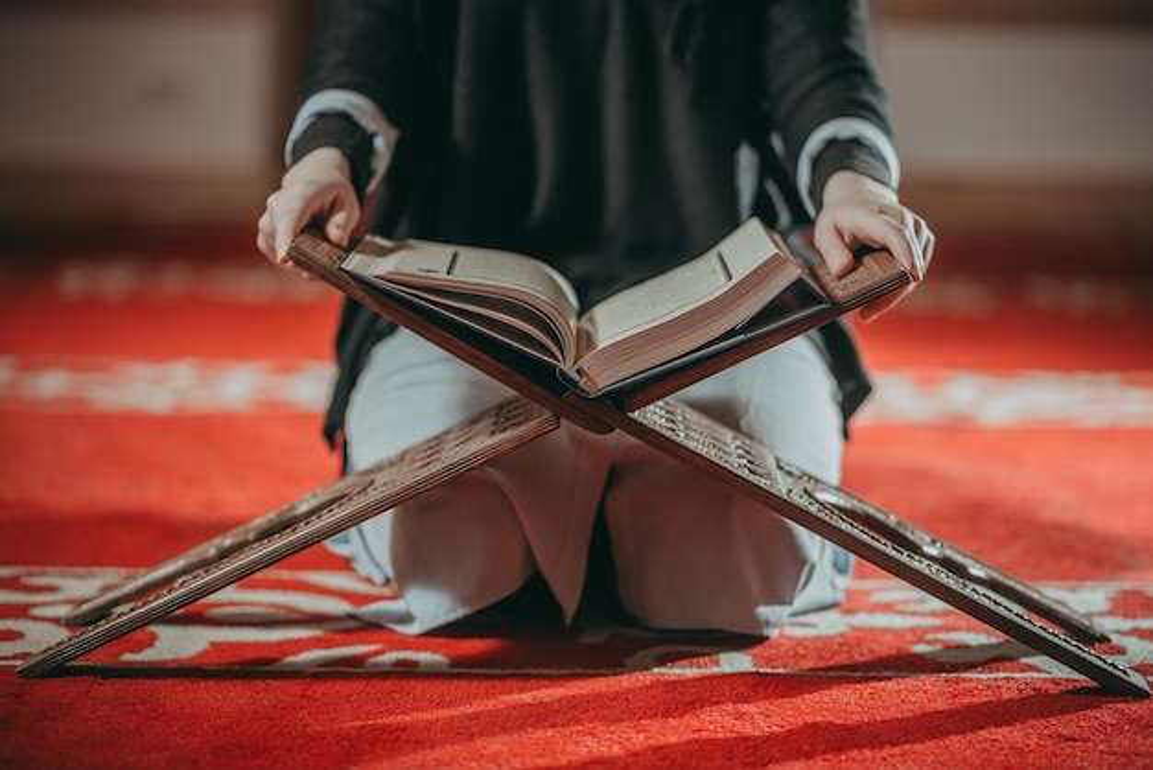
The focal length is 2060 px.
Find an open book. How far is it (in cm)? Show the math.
Pixel: (627, 317)
Endpoints: (345, 268), (903, 284)
Span in the image = √((903 − 345)² + (284 − 268)²) = 558 px
True span ≈ 42.7 cm
Depth = focal length × true span ÷ span in the image = 2060 × 42.7 ÷ 558 = 157.6 cm
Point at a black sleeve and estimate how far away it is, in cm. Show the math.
Pixel: (848, 163)
Endpoints: (813, 174), (883, 157)
Span in the image = √((883 − 813)² + (174 − 157)²) = 72 px
True span ≈ 6.3 cm
Depth = focal length × true span ÷ span in the image = 2060 × 6.3 ÷ 72 = 180.2 cm
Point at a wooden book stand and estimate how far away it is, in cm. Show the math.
Pixel: (525, 428)
Endpoints: (74, 612), (1096, 630)
Span in the image = √((1096 − 74)² + (630 − 612)²) = 1022 px
True span ≈ 80.9 cm
Depth = focal length × true span ÷ span in the image = 2060 × 80.9 ÷ 1022 = 163.1 cm
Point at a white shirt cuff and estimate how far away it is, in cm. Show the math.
Pixel: (838, 135)
Endpoints: (798, 166), (886, 135)
Span in the image = √((886 − 798)² + (166 − 135)²) = 93 px
True span ≈ 8.3 cm
Depth = focal length × true span ÷ span in the image = 2060 × 8.3 ÷ 93 = 183.8 cm
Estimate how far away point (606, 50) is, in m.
2.04
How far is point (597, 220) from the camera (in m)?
2.04
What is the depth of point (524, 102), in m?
2.05
